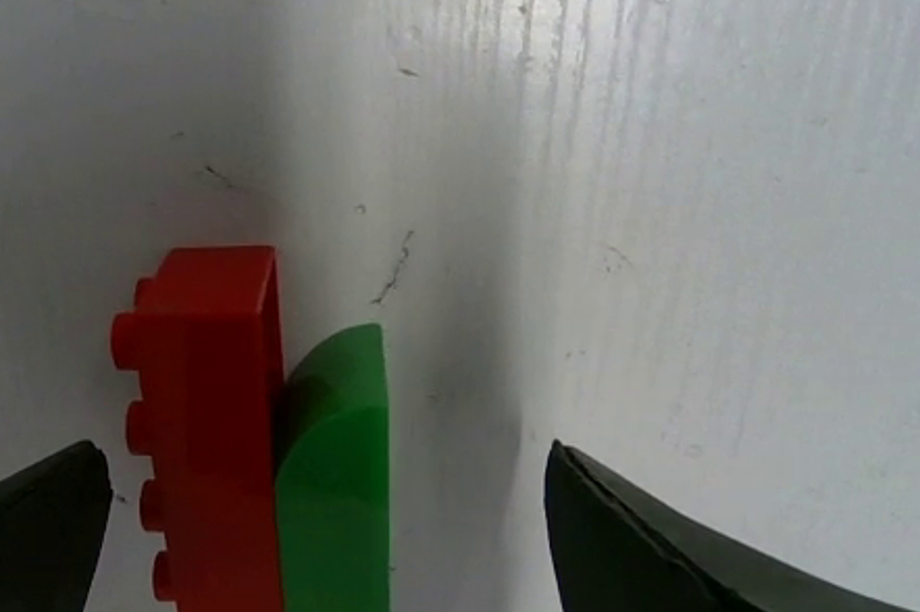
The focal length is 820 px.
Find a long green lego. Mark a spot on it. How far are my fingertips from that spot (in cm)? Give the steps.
Where the fingertips would meet: at (324, 459), depth ≈ 14.9 cm
Long green lego: at (331, 479), depth ≈ 13.3 cm
Ahead = object depth - fingertip depth = 13.3 - 14.9 = -1.6 cm
Right of the fingertips ≈ 0.2 cm
Down from the fingertips ≈ 0.2 cm
Straight-line distance = √(ahead² + right² + down²) = √((-1.6)² + 0.2² + 0.2²) = 1.6 cm
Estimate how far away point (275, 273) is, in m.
0.147
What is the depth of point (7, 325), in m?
0.155
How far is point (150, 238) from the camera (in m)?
0.147
